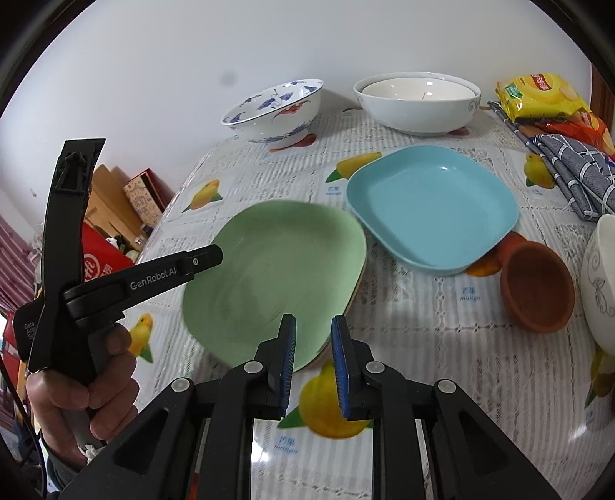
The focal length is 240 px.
Question: Seen from the camera, which is farther off, the blue-and-white patterned bowl at pixel <275, 112> or the large white bowl at pixel <417, 102>?
Answer: blue-and-white patterned bowl

Question: Checking: how far is the green plate at pixel <277, 277> from my camera right now (inches)?
Answer: 7

Question: Can you measure the large white bowl at pixel <417, 102> to the green plate at pixel <277, 277> (inches)?
Answer: 10

Question: the spot at <233, 346> vs the light blue plate at pixel <432, 208>, which is further away
Answer: light blue plate at pixel <432, 208>

Question: Is the camera more than 22 in away from the spot at <442, 95>?
Answer: no

Question: What's the depth of the spot at <321, 246> in this frame (inches)?
Answer: 7

Question: Which sits in front relative to the camera, the spot at <270, 385> or the spot at <456, 187>?
Answer: spot at <270, 385>

Question: Give an estimate of the distance between the blue-and-white patterned bowl at pixel <275, 112> and the light blue plate at pixel <432, 208>. I need it in inches.
Answer: 9

